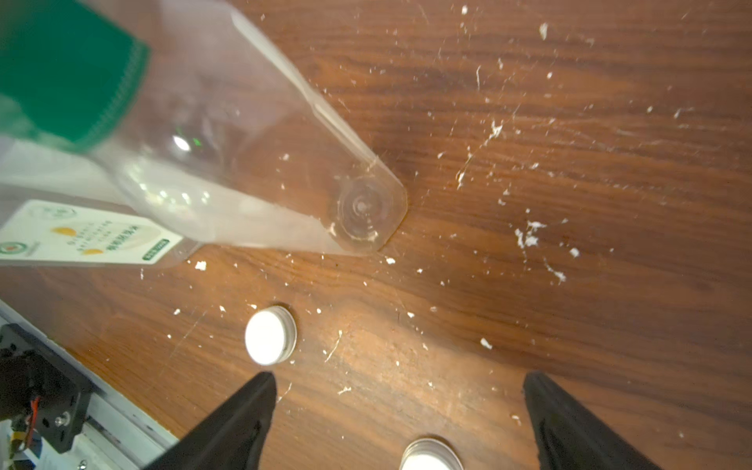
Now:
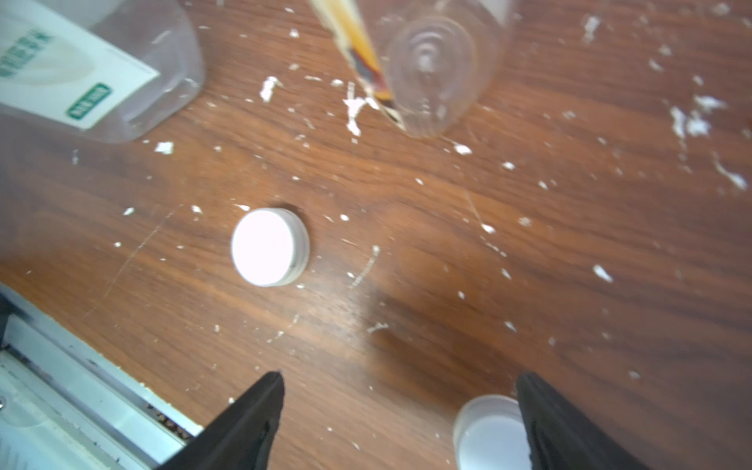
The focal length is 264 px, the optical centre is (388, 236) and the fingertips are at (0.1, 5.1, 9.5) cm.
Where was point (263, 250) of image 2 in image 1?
[265, 339]
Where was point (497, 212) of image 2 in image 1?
[415, 303]
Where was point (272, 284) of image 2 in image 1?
[272, 362]
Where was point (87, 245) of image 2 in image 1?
[148, 337]
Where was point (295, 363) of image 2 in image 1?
[290, 421]
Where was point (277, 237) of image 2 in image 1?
[274, 330]
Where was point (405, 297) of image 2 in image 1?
[361, 367]
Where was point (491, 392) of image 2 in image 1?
[423, 436]
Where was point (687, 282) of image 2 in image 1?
[540, 347]
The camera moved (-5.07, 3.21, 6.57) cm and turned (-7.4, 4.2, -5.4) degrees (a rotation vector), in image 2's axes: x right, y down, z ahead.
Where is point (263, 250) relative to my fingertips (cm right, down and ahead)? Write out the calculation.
In image 1: (265, 339)
Lens distortion: small, but non-square pixels can throw off triangulation
Estimated depth ≈ 14.1 cm
Right of the camera = (x - centre x) × depth / focal length = (263 - 388) × 14.1 / 264 = -6.7 cm
Down from the camera = (y - centre y) × depth / focal length = (250 - 236) × 14.1 / 264 = 0.7 cm
From the fingertips = (right, down, depth) - fingertips = (-6.7, 0.7, 14.1) - (0.1, 5.1, 9.5) = (-6.8, -4.4, 4.6) cm
Between the fingers? no
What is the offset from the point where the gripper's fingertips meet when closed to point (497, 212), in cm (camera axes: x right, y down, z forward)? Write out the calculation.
In image 1: (415, 303)
Lens distortion: small
With the camera's turn undone = (415, 303) rotated by (7.4, -4.2, 5.4) degrees = (390, 269)
Shift in x = 390 - 497 = -107 px
Pixels from centre = 390 - 388 = 2 px
Depth = (focal length × move right - pixels from centre × move ahead) / shift = (264 × (-5.07) - 2 × 6.57) / (-107) = (-1338.48 - 13.14) / (-107) = -1351.62 / (-107) = 12.6 cm
Right of the camera = (x - centre x) × depth / focal length = (497 - 388) × 12.6 / 264 = 5.2 cm
Down from the camera = (y - centre y) × depth / focal length = (212 - 236) × 12.6 / 264 = -1.1 cm
From the fingertips = (right, down, depth) - fingertips = (5.2, -1.1, 12.6) - (0.1, 5.1, 9.5) = (5.1, -6.2, 3.1) cm
Between the fingers? no
